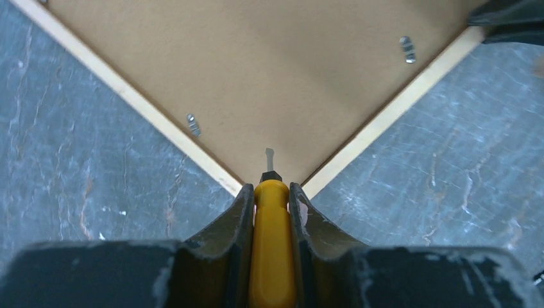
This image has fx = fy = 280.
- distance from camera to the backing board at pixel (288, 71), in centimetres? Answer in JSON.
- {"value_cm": 24.9}
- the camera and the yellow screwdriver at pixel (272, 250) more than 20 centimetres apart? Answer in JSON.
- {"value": false}
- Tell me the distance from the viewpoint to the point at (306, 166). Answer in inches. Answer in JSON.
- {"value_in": 10.6}
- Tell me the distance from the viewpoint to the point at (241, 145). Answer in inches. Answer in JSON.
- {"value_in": 10.7}
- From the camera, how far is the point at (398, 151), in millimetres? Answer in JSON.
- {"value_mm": 267}
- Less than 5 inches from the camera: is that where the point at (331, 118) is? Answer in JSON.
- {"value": false}
